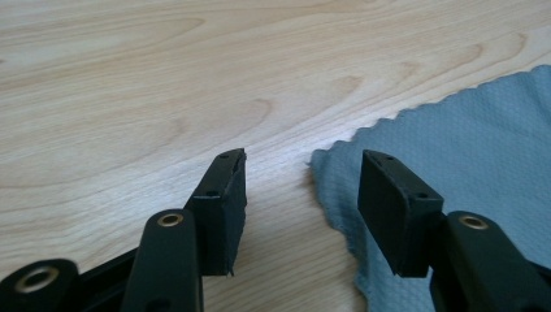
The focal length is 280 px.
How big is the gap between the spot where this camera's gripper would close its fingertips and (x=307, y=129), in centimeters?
3.0

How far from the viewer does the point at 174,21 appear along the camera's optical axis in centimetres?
15.6

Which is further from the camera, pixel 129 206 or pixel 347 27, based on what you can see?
pixel 347 27

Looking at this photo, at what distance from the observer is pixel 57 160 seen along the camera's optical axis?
119 millimetres

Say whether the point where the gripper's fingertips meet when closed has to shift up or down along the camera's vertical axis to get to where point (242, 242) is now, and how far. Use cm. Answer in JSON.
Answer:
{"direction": "down", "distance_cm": 2.7}

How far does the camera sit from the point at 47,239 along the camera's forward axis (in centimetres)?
10.7

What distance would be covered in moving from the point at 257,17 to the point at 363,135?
9.1 cm

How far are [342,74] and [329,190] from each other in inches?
2.58

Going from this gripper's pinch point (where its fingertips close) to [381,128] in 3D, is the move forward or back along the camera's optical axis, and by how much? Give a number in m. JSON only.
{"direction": "forward", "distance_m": 0.025}

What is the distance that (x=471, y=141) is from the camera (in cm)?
14.0

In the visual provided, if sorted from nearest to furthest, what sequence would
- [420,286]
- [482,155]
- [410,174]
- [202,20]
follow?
[410,174] → [420,286] → [482,155] → [202,20]

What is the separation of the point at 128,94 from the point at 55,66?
4.0 cm

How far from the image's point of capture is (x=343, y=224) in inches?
4.62

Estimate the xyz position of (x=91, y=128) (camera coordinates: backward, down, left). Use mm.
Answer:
(-126, -13, 83)

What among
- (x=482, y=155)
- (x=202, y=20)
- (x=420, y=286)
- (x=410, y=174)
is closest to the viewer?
(x=410, y=174)

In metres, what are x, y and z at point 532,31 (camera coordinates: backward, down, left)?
(-0.176, -0.078, -0.160)

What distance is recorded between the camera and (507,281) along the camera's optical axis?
51mm

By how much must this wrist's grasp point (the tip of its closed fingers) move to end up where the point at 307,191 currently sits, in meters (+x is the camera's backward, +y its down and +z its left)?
(-0.009, 0.008, -0.004)

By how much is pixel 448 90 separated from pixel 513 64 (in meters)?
0.05

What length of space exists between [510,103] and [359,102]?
8.4 cm

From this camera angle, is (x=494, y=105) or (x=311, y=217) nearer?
(x=311, y=217)

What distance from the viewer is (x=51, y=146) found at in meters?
0.12

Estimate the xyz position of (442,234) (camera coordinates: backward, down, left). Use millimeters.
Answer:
(-68, 19, -40)

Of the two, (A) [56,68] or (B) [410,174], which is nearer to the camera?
(B) [410,174]

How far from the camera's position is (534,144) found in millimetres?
142

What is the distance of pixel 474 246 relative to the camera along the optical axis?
59 mm

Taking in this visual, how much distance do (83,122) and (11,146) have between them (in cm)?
2.9
